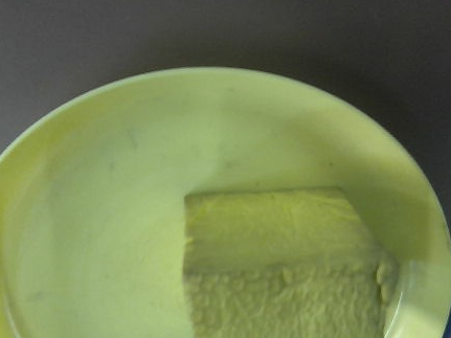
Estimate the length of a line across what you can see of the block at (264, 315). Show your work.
True size ≈ 5.2 cm
Opposite edges: (191, 320), (381, 309)
Size in the image = √((381 - 191)² + (320 - 309)²) = 190 px
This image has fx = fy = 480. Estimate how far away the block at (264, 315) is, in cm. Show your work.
Depth = focal length × true size / size in the image = 480 × 5.2 / 190 = 13.1 cm
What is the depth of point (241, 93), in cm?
16.0
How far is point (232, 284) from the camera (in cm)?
12.6
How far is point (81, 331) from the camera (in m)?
0.199
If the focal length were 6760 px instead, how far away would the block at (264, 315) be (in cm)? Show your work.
Depth = focal length × true size / size in the image = 6760 × 5.2 / 190 = 185.0 cm
